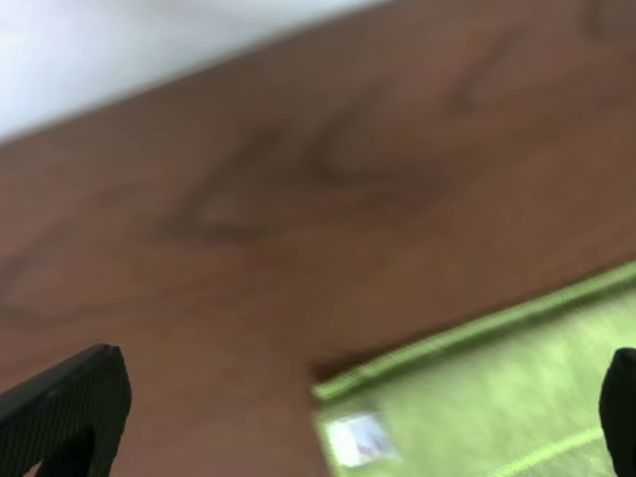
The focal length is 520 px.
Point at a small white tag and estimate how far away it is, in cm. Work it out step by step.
Position in the image: (359, 439)
Edge pixels: (331, 448), (384, 431)
Size in pixels = √((384 − 331)² + (448 − 431)²) = 56 px
True size ≈ 2.7 cm
Depth = focal length × true size ÷ size in pixels = 520 × 2.7 ÷ 56 = 25.1 cm
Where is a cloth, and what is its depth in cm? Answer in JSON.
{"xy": [472, 404], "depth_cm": 26.3}
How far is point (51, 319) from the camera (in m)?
0.28
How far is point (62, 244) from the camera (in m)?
0.30
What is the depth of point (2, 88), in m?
0.33
